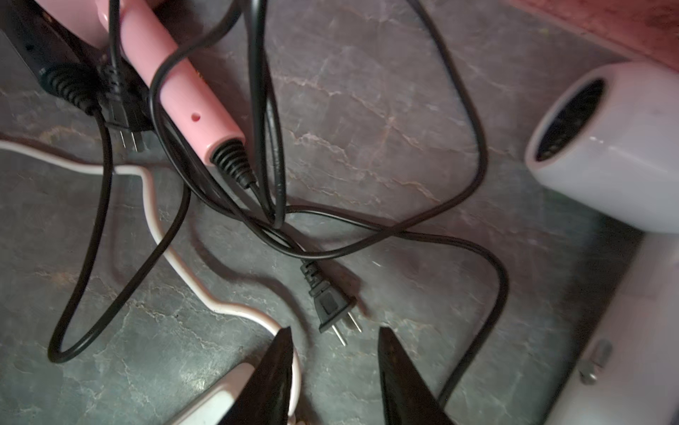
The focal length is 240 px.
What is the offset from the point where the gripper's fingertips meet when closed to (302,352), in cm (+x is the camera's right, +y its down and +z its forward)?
(-2.2, 3.9, 6.4)

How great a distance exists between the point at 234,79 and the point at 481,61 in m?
0.191

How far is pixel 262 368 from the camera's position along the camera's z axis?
73 millimetres

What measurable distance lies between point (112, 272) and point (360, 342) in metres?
0.188

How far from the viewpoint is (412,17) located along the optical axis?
0.617 ft

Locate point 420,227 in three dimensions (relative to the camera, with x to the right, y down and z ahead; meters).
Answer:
(0.059, 0.013, 0.164)

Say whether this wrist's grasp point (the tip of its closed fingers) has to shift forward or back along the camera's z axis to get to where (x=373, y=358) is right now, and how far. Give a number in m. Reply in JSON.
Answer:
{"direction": "forward", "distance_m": 0.060}

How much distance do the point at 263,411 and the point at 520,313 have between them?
16.5 cm

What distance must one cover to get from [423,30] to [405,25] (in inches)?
0.59

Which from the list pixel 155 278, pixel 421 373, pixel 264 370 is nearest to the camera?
pixel 264 370

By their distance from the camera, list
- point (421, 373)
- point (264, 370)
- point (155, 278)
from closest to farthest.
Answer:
1. point (264, 370)
2. point (421, 373)
3. point (155, 278)

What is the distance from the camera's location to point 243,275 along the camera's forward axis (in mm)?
169

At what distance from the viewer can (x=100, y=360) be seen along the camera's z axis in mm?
168

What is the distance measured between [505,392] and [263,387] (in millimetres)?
160

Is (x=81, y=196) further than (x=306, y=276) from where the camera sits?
Yes

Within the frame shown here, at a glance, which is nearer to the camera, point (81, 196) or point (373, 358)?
point (373, 358)

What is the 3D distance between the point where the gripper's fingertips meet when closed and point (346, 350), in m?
0.072

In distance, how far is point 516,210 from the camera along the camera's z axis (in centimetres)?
16.1

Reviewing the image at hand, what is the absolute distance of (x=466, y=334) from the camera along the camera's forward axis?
15.3cm

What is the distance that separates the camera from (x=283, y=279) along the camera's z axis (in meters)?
0.166

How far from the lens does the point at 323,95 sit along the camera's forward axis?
0.184m

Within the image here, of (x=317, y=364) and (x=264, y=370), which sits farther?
(x=317, y=364)

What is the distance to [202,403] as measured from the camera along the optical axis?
131 millimetres

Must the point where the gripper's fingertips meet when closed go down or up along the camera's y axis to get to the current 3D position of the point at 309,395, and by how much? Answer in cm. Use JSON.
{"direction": "down", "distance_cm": 6.3}

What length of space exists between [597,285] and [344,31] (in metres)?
0.242

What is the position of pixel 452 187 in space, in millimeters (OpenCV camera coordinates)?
(82, -14, 167)

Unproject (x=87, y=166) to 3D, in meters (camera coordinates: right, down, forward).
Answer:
(-0.195, -0.031, 0.187)
